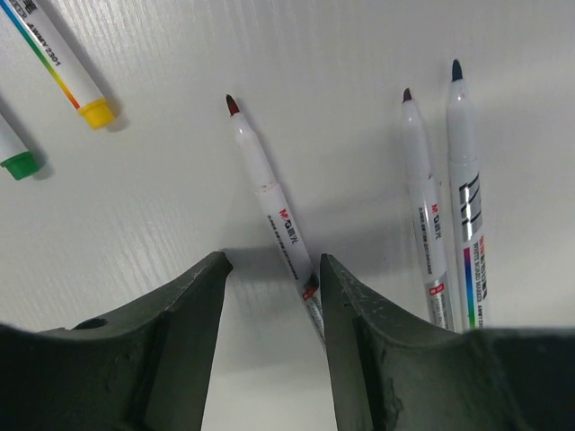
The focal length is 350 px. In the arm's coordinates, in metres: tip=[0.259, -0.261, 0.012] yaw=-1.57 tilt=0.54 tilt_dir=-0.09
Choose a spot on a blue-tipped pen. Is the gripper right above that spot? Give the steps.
Blue-tipped pen: pixel (466, 197)
Spot straight below the gripper: (289, 262)
Error right in the picture ≈ 0.069 m
Error up in the picture ≈ 0.029 m
Picture right, in the arm's axes = (cos(yaw), sin(yaw)) = (cos(-1.57), sin(-1.57)) = (0.001, -1.000)
Picture up, in the arm's axes = (-sin(yaw), cos(yaw)) = (1.000, 0.001)
Move = error right × picture right + error up × picture up = 0.069 × (0.001, -1.000) + 0.029 × (1.000, 0.001) = (0.029, -0.069) m
Goal = tip + move = (0.259, -0.261) + (0.029, -0.069) = (0.288, -0.330) m
Length of the move = √(0.029² + (-0.069)²) = 0.075 m
Lined up (within 0.02 m)? 0.075 ≥ 0.02, so no
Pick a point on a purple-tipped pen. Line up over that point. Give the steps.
Purple-tipped pen: pixel (422, 206)
Spot straight below the gripper: (289, 262)
Error right in the picture ≈ 0.052 m
Error up in the picture ≈ 0.025 m
Picture right, in the arm's axes = (cos(yaw), sin(yaw)) = (cos(-1.57), sin(-1.57)) = (0.001, -1.000)
Picture up, in the arm's axes = (-sin(yaw), cos(yaw)) = (1.000, 0.001)
Move = error right × picture right + error up × picture up = 0.052 × (0.001, -1.000) + 0.025 × (1.000, 0.001) = (0.025, -0.052) m
Goal = tip + move = (0.259, -0.261) + (0.025, -0.052) = (0.284, -0.313) m
Length of the move = √(0.025² + (-0.052)²) = 0.058 m
Lined up before the move (within 0.02 m)? 0.058 ≥ 0.02, so no
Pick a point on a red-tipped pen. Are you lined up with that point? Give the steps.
Red-tipped pen: pixel (269, 203)
Spot straight below the gripper: (289, 262)
Error right in the picture ≈ -0.008 m
Error up in the picture ≈ 0.026 m
Picture right, in the arm's axes = (cos(yaw), sin(yaw)) = (cos(-1.57), sin(-1.57)) = (0.001, -1.000)
Picture up, in the arm's axes = (-sin(yaw), cos(yaw)) = (1.000, 0.001)
Move = error right × picture right + error up × picture up = -0.008 × (0.001, -1.000) + 0.026 × (1.000, 0.001) = (0.026, 0.008) m
Goal = tip + move = (0.259, -0.261) + (0.026, 0.008) = (0.285, -0.253) m
Length of the move = √(0.026² + 0.008²) = 0.027 m
Lined up (within 0.02 m)? 0.027 ≥ 0.02, so no
